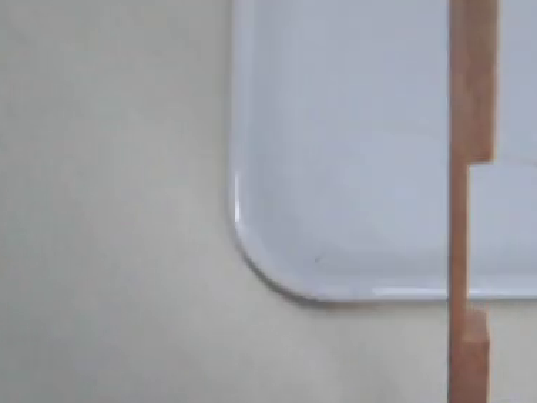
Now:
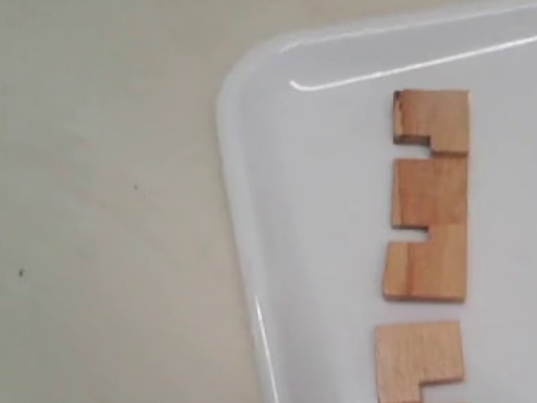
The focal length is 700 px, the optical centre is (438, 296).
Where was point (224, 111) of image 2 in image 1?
out of view
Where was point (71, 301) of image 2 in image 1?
out of view
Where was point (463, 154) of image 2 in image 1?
out of view
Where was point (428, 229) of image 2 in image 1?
out of view
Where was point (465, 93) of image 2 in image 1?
out of view
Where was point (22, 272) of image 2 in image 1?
out of view
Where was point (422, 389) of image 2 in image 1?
out of view
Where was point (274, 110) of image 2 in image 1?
out of view
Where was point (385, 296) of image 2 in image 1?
out of view
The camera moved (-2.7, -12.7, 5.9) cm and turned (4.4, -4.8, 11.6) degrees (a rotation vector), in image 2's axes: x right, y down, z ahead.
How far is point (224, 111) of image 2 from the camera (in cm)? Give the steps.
In image 1: out of view, so can't triangulate
Estimated depth ≈ 23.4 cm
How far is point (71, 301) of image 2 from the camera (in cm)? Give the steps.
In image 1: out of view, so can't triangulate
Estimated depth ≈ 21.5 cm
